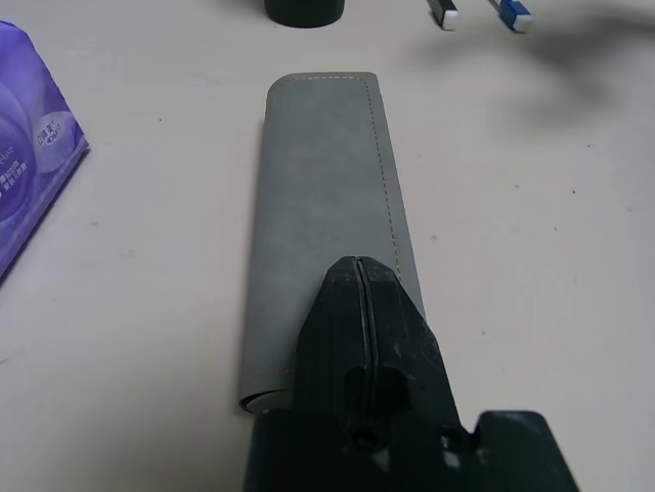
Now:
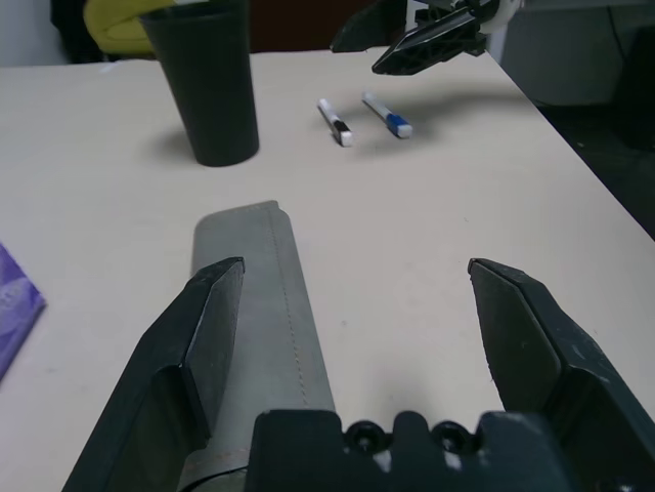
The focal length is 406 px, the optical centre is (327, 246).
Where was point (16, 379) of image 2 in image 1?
[57, 228]
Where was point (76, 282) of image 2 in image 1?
[123, 130]
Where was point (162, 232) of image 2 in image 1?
[224, 90]
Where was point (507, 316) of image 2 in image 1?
on the gripper
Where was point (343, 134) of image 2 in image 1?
[448, 13]
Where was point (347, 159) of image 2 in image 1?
[446, 45]
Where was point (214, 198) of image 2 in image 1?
[287, 62]
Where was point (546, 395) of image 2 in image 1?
on the gripper
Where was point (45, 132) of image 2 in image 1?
out of view
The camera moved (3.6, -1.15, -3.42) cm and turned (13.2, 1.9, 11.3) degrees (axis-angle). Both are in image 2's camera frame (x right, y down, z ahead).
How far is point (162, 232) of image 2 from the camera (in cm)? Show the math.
Match in image 1: (224, 90)
Lens distortion: small
Corrected for the turn = (224, 90) rotated by (-13.2, -1.9, -11.3) degrees = (197, 212)
Disparity in x = 197 - 162 = 35 px
Pixels from centre = 197 - 327 = -130 px
Depth = (focal length × move right - pixels from centre × move ahead) / disparity = (406 × 3.6 - (-130) × (-3.42)) / 35 = (1461.6 - 444.6) / 35 = 1017 / 35 = 29.1 cm
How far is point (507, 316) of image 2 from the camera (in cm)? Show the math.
Match in image 1: it moves with the camera, so can't triangulate
Depth ≈ 9.9 cm
